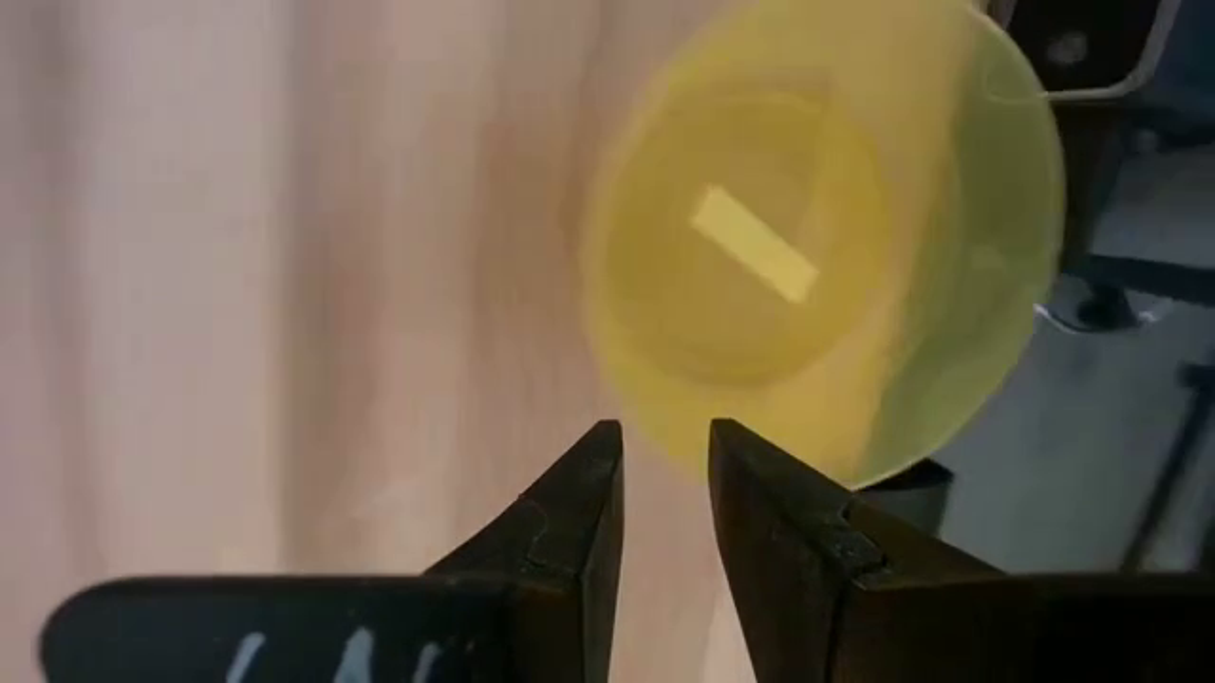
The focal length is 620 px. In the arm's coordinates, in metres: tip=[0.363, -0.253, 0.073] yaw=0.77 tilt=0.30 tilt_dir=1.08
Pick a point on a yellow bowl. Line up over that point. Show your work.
Yellow bowl: pixel (821, 247)
Going straight down, the gripper lands at: (574, 348)
Offset right in the image ≈ 0.075 m
Offset up in the image ≈ 0.028 m
Image right, in the arm's axes = (cos(yaw), sin(yaw)) = (cos(0.77), sin(0.77)) = (0.718, 0.696)
Image up, in the arm's axes = (-sin(yaw), cos(yaw)) = (-0.696, 0.718)
Move = offset right × image right + offset up × image up = 0.075 × (0.718, 0.696) + 0.028 × (-0.696, 0.718) = (0.034, 0.072) m
New position = tip + move = (0.363, -0.253) + (0.034, 0.072) = (0.397, -0.181) m
Distance to move = √(0.034² + 0.072²) = 0.080 m
Already lined up (within 0.02 m)? 0.080 ≥ 0.02, so no
